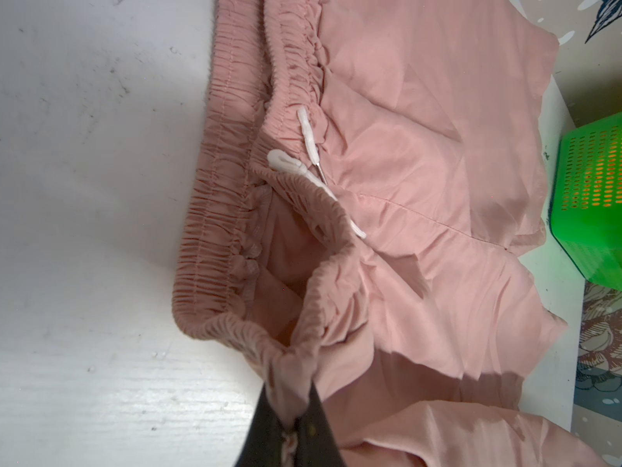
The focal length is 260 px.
What's the distance to the white drawstring seen at (309, 141) from the camera position?
Answer: ~0.159 metres.
Can you estimate how far pixel (426, 356) is from the white drawstring seen at (309, 141)?
Answer: ~0.204 metres.
Guess how far pixel (171, 219) is from the lens.
Answer: ~0.134 metres.
